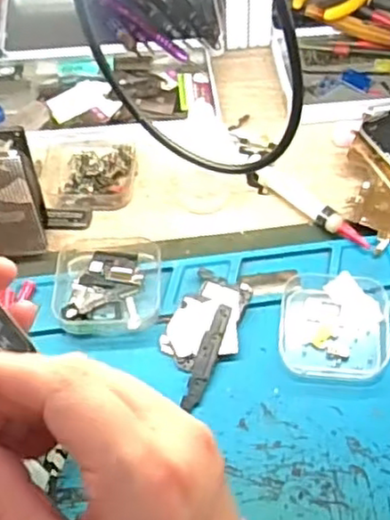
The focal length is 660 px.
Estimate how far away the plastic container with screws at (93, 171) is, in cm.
46.6
